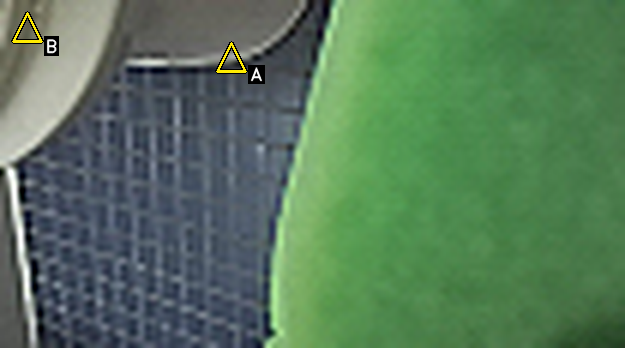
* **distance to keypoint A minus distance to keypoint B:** 31.7 centimetres
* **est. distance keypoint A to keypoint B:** 32.8 centimetres
